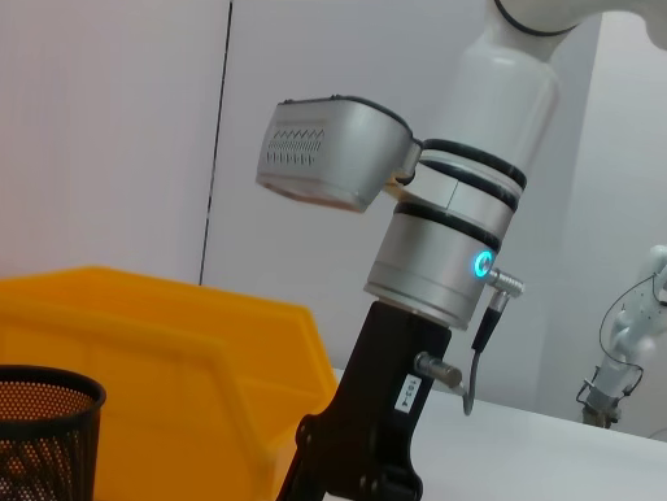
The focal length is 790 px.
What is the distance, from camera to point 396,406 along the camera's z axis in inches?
14.84

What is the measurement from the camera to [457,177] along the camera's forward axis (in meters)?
0.390

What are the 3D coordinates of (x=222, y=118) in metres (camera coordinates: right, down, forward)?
(-0.128, -0.152, 0.922)

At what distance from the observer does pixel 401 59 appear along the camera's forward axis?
86.3 centimetres

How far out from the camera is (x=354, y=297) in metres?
0.892

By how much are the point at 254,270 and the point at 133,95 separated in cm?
25.7

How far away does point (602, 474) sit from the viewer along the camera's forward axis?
65.0 cm

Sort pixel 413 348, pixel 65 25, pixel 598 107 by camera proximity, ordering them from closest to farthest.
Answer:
pixel 413 348 → pixel 65 25 → pixel 598 107

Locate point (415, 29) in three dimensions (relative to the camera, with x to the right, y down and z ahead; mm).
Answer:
(88, -237, 857)

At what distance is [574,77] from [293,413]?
48.0 centimetres

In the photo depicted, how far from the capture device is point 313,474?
391 mm

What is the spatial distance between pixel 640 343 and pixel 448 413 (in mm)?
1263

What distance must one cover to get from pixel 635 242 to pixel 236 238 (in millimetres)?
1669

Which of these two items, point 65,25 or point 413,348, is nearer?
point 413,348

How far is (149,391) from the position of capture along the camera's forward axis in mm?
457

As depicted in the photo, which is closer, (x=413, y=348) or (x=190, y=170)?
(x=413, y=348)

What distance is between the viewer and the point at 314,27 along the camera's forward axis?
2.913 ft

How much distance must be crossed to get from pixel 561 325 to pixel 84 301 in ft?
6.482

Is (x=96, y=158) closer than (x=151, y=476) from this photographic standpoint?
No

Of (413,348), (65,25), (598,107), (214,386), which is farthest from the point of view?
(598,107)

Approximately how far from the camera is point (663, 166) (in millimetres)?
2235

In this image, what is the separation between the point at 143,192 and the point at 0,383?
16.40 inches

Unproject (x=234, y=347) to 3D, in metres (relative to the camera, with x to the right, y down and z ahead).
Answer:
(-0.072, 0.070, 0.574)
